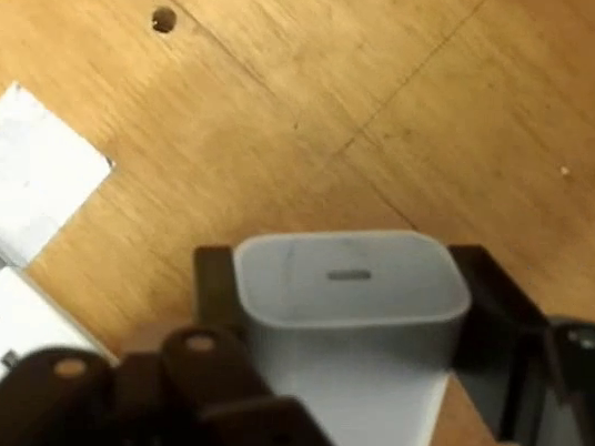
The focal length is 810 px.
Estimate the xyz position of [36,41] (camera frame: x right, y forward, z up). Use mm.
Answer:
(-95, 292, 66)

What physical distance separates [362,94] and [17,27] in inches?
5.06

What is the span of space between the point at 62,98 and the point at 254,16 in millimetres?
77

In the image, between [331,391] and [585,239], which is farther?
[585,239]

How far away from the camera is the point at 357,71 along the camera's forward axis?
30.7 centimetres

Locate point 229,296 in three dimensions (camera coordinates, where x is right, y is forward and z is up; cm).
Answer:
(-1.2, 14.4, -1.3)

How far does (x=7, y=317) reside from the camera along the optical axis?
25.2cm

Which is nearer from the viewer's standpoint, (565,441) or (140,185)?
(565,441)

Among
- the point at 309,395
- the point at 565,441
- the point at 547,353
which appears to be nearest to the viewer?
the point at 565,441

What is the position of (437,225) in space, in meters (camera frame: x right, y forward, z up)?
(0.050, 0.305, -0.001)

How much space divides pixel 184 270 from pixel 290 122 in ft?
0.218

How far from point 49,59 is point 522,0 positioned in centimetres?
17.7

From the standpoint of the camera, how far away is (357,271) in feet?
0.523

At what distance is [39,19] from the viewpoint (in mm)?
293

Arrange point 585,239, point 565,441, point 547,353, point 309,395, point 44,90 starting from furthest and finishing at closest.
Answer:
point 585,239
point 44,90
point 309,395
point 547,353
point 565,441

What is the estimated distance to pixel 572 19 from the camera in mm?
321

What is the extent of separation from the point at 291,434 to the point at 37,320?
17.8 centimetres

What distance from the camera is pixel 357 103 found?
306 millimetres

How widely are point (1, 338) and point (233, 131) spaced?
0.110 meters

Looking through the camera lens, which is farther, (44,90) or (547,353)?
(44,90)

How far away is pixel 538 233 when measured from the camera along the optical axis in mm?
309

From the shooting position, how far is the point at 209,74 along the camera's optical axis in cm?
30.0

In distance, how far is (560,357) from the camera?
12.8 cm
